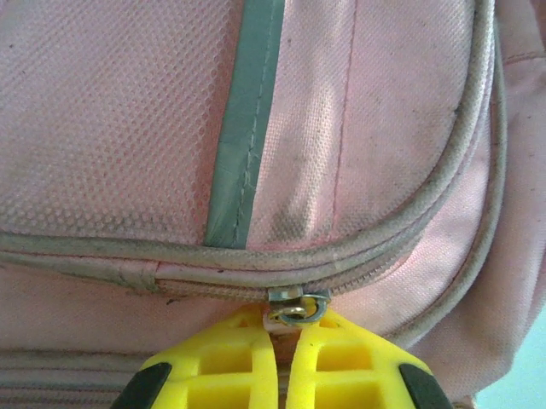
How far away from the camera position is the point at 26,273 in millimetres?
77

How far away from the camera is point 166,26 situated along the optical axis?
0.246 feet

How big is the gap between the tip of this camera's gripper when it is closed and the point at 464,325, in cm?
5.9

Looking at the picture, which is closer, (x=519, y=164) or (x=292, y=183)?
(x=292, y=183)

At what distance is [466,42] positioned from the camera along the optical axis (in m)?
0.08

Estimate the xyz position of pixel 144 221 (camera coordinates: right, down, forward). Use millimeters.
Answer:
(-27, 3, 71)

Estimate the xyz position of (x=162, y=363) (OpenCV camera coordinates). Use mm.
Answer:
(-21, 30, 63)

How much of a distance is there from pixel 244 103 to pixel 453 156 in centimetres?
5.0

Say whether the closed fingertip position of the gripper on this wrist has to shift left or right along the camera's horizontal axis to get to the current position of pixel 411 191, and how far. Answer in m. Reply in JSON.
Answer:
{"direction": "right", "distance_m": 0.031}

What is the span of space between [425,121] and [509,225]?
0.05 meters

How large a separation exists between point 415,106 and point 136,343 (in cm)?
9.1

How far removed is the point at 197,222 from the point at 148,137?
0.02 meters

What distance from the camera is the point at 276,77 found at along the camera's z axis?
0.07 m

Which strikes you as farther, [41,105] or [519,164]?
[519,164]

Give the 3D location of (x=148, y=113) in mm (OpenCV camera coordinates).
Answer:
(-27, -20, 74)

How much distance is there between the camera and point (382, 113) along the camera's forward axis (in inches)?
3.20

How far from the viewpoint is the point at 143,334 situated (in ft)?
0.27

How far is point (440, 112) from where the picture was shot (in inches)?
3.21

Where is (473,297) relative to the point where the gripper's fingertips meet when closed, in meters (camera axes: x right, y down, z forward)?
(0.062, -0.005, 0.011)

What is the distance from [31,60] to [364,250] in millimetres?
82

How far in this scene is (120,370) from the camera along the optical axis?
8.5cm

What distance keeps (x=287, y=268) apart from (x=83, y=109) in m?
0.06

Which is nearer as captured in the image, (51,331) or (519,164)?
(51,331)

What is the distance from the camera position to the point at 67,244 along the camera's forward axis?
71mm
